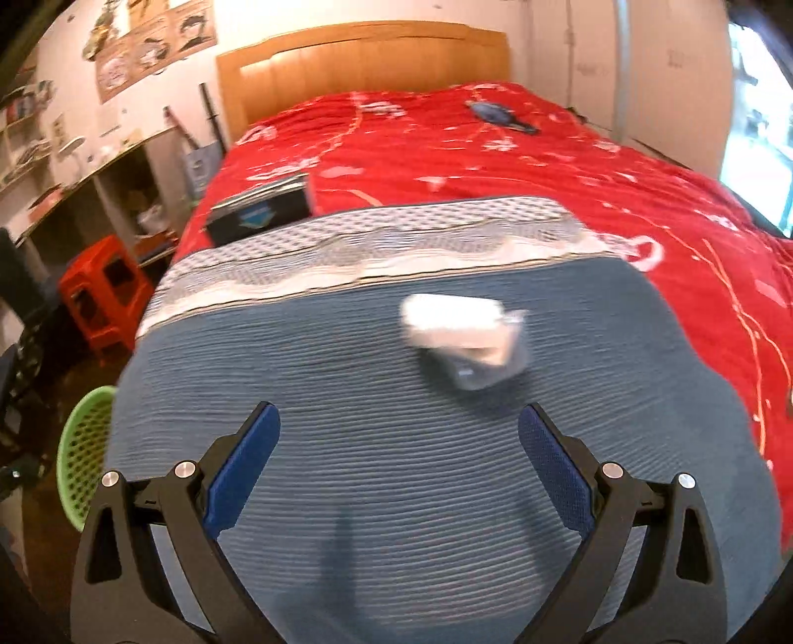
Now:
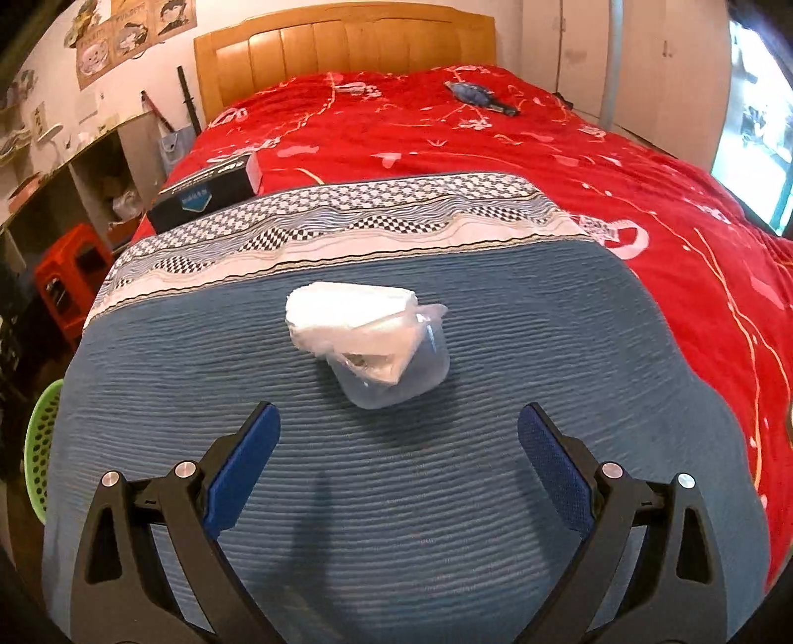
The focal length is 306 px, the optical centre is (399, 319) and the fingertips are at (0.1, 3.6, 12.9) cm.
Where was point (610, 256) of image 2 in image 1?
[632, 270]
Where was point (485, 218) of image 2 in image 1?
[529, 239]
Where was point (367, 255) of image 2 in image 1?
[438, 272]
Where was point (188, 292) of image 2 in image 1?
[269, 302]
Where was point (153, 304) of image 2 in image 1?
[231, 313]
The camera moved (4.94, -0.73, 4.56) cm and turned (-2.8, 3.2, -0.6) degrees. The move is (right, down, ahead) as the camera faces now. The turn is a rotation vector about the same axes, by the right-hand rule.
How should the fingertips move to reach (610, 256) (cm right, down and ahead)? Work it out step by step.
In image 1: (632, 270)
Lens distortion: too large to triangulate
Depth by eye ≈ 24.4 cm
Right of the camera ≈ 20.8 cm
Down from the camera ≈ -6.2 cm
From the fingertips = (right, down, depth) - fingertips = (20.8, -6.2, 24.4) - (0.1, 3.6, 12.9) = (20.7, -9.8, 11.5) cm
Would the fingertips close on that exact spot? no
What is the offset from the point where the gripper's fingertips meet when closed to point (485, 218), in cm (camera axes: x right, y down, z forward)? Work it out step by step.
In image 1: (529, 239)
Lens distortion: too large to triangulate
Depth by eye ≈ 29.9 cm
Right of the camera ≈ 9.0 cm
Down from the camera ≈ -10.6 cm
From the fingertips = (right, down, depth) - fingertips = (9.0, -10.6, 29.9) - (0.1, 3.6, 12.9) = (8.9, -14.2, 17.0) cm
Would the fingertips close on that exact spot? no
